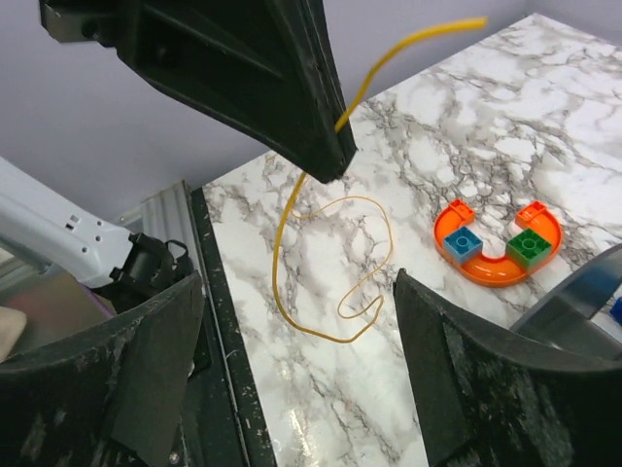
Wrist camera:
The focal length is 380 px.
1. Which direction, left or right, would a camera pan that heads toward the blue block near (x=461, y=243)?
Right.
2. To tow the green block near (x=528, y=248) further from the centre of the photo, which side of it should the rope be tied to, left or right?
Right.
